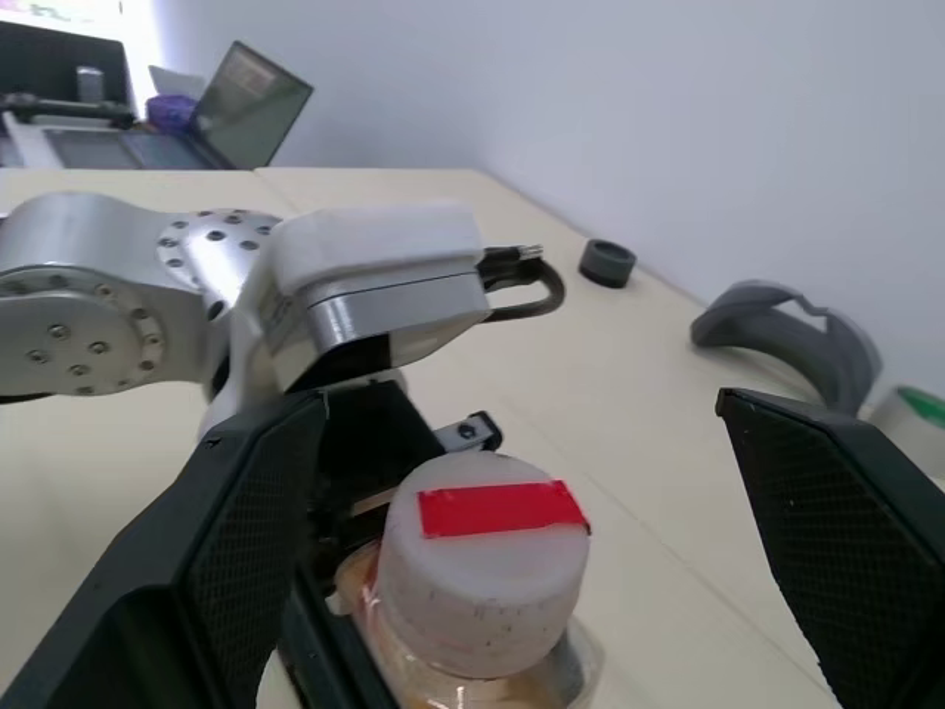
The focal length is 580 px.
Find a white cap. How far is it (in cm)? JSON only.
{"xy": [480, 604], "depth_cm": 9.2}
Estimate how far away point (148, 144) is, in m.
0.954
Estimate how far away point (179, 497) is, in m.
0.066
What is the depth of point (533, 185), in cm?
81.9
